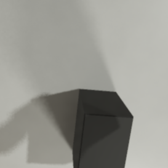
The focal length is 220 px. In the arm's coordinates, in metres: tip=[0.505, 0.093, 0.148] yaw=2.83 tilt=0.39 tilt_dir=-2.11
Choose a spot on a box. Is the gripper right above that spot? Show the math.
Box: pixel (100, 140)
Spot straight below the gripper: (76, 85)
Offset right in the picture ≈ 0.014 m
Offset up in the picture ≈ -0.025 m
Picture right, in the arm's axes = (cos(yaw), sin(yaw)) = (cos(2.83), sin(2.83)) = (-0.952, 0.307)
Picture up, in the arm's axes = (-sin(yaw), cos(yaw)) = (-0.307, -0.952)
Move = offset right · picture right + offset up · picture up = 0.014 · (-0.952, 0.307) + (-0.025) · (-0.307, -0.952) = (-0.006, 0.028) m
Goal = tip + move = (0.505, 0.093) + (-0.006, 0.028) = (0.499, 0.121) m
Distance to move = √((-0.006)² + 0.028²) = 0.029 m
Lined up (within 0.02 m)? 0.029 ≥ 0.02, so no
